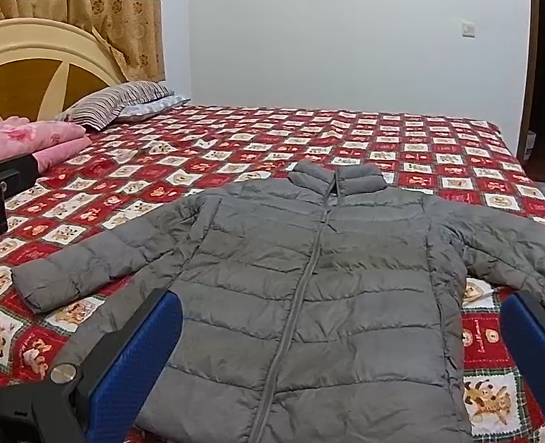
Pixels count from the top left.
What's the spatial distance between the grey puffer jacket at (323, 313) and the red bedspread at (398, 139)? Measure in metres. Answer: My estimate is 0.915 m.
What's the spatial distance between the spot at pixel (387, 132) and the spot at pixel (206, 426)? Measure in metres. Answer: My estimate is 1.207 m.
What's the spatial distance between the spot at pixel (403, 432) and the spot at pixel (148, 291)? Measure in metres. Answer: My estimate is 0.352 m.
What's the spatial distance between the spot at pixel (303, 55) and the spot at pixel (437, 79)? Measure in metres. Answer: My estimate is 0.936 m.
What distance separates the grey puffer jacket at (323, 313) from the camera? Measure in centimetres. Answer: 43.7 cm from the camera.
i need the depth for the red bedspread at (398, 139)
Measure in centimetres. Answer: 119.1 cm or so.
